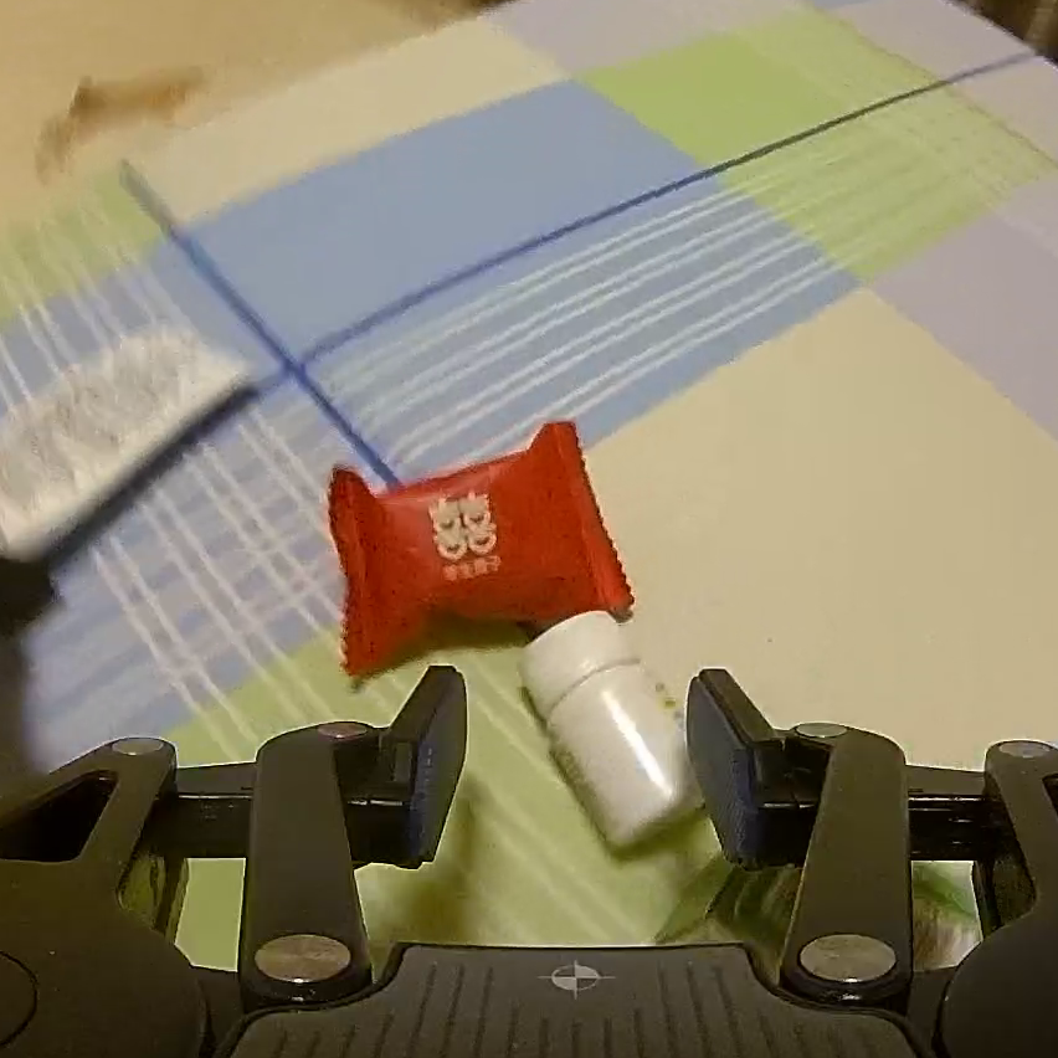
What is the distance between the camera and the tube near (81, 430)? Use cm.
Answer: 21.4 centimeters.
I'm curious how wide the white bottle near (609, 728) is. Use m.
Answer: 0.025 meters.
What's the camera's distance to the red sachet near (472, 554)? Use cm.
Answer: 19.5 centimeters.
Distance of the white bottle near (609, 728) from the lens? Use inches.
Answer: 6.9 inches.
